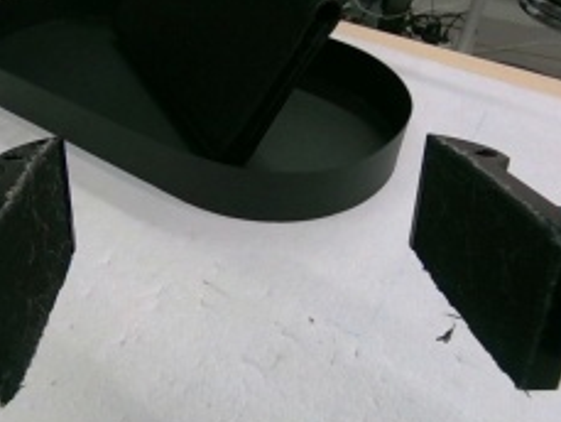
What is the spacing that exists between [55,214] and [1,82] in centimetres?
23.1

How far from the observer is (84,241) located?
0.229 m

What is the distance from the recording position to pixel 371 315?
22.0 centimetres

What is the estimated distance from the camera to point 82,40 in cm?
37.8

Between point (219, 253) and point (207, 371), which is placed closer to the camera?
point (207, 371)

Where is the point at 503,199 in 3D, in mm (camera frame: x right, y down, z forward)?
(36, -2, 93)

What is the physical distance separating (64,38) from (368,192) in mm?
261

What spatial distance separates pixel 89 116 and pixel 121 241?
7.2 centimetres

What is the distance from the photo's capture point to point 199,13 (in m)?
0.302

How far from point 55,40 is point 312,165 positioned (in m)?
0.224

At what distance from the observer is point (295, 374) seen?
0.638 feet

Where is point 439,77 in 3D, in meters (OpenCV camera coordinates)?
(0.108, -0.093, 0.387)

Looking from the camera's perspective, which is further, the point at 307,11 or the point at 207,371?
the point at 307,11

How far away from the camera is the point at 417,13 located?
7.085 ft

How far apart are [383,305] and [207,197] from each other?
0.091 metres

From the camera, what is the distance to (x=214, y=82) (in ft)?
0.935

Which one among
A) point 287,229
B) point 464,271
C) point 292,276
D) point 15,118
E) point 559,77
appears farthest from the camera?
point 559,77

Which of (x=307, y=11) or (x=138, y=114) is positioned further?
(x=138, y=114)

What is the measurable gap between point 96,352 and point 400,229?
0.486 feet

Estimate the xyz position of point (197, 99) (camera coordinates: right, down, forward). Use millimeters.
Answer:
(-47, -62, 293)

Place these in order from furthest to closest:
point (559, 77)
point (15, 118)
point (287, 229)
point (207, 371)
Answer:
1. point (559, 77)
2. point (15, 118)
3. point (287, 229)
4. point (207, 371)

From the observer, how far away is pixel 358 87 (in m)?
0.346

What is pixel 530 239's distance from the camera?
8.6 cm
